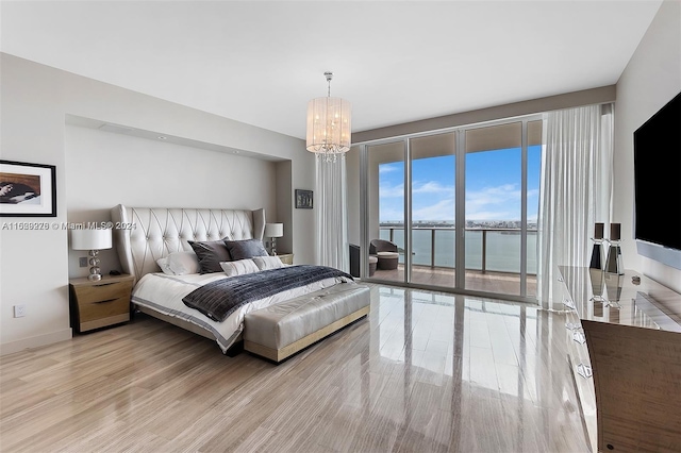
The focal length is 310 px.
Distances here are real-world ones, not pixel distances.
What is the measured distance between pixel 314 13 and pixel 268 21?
35cm

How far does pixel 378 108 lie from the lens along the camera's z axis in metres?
4.13

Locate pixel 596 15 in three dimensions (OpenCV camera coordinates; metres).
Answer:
(1.84, -1.52, 2.21)

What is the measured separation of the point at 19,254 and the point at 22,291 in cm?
34

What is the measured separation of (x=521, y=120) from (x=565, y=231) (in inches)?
61.5

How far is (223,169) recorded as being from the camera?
16.0 feet

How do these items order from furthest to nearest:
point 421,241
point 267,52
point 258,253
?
point 421,241, point 258,253, point 267,52

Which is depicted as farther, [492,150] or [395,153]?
[395,153]

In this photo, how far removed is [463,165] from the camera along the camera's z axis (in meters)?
4.63

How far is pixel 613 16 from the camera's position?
2.21 m

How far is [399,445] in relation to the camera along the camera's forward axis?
162cm

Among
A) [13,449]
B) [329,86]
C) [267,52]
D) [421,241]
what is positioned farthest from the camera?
[421,241]

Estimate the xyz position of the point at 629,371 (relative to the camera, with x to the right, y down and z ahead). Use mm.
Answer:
(1277, 642, 1358)

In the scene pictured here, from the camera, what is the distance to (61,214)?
3000 millimetres

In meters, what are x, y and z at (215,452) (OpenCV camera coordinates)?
(-0.64, 1.16, 1.58)

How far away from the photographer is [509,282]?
14.9 ft

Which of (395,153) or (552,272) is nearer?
(552,272)

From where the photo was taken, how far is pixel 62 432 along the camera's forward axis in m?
1.73

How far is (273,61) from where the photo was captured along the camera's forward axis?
279 cm

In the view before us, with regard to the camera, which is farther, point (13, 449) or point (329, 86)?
point (329, 86)

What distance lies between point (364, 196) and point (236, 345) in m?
3.57

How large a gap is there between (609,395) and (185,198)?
15.4ft

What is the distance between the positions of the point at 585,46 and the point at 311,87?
2520 millimetres
